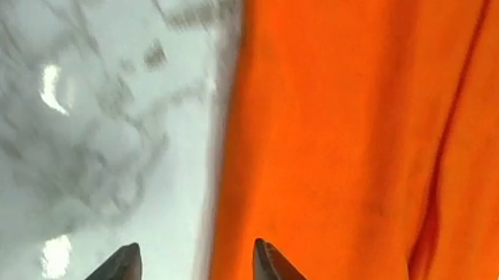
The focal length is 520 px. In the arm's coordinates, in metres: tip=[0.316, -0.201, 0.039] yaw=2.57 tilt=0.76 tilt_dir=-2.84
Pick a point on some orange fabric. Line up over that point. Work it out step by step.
Orange fabric: at (423, 12)
Spot straight below the gripper: (150, 223)
Gap right in the picture ≈ 0.115 m
Gap up in the picture ≈ 0.067 m
Picture right, in the arm's axes = (cos(yaw), sin(yaw)) = (cos(2.57), sin(2.57)) = (-0.841, 0.541)
Picture up, in the arm's axes = (-sin(yaw), cos(yaw)) = (-0.541, -0.841)
Move = gap right * picture right + gap up * picture up = 0.115 * (-0.841, 0.541) + 0.067 * (-0.541, -0.841) = (-0.133, 0.006) m
Goal = tip + move = (0.316, -0.201) + (-0.133, 0.006) = (0.183, -0.195) m
Length of the move = sqrt((-0.133)^2 + 0.006^2) = 0.133 m
Lined up before the move (within 0.02 m)? 0.133 >= 0.02, so no
